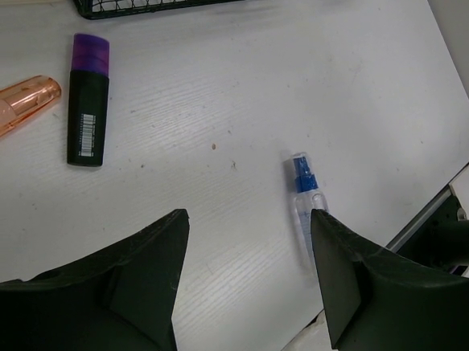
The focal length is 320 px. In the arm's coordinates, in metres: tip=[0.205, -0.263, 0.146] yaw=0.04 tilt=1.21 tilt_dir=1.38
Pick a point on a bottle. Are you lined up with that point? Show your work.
Bottle: pixel (29, 96)
Going straight down, the gripper lands at: (167, 236)
Offset right in the image ≈ -0.109 m
Offset up in the image ≈ 0.093 m
Image right, in the arm's axes = (cos(yaw), sin(yaw)) = (cos(0.04), sin(0.04)) = (0.999, 0.040)
Image up, in the arm's axes = (-sin(yaw), cos(yaw)) = (-0.040, 0.999)
Move = offset right × image right + offset up × image up = -0.109 × (0.999, 0.040) + 0.093 × (-0.040, 0.999) = (-0.113, 0.089) m
Goal = tip + move = (0.205, -0.263) + (-0.113, 0.089) = (0.092, -0.174) m
Distance to move = √((-0.113)² + 0.089²) = 0.144 m
Lined up (within 0.02 m)? 0.144 ≥ 0.02, so no
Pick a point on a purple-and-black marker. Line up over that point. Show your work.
Purple-and-black marker: pixel (90, 62)
Going straight down, the gripper lands at: (167, 236)
Offset right in the image ≈ -0.075 m
Offset up in the image ≈ 0.131 m
Image right, in the arm's axes = (cos(yaw), sin(yaw)) = (cos(0.04), sin(0.04)) = (0.999, 0.040)
Image up, in the arm's axes = (-sin(yaw), cos(yaw)) = (-0.040, 0.999)
Move = offset right × image right + offset up × image up = -0.075 × (0.999, 0.040) + 0.131 × (-0.040, 0.999) = (-0.080, 0.128) m
Goal = tip + move = (0.205, -0.263) + (-0.080, 0.128) = (0.125, -0.135) m
Distance to move = √((-0.080)² + 0.128²) = 0.151 m
Already lined up (within 0.02 m)? 0.151 ≥ 0.02, so no
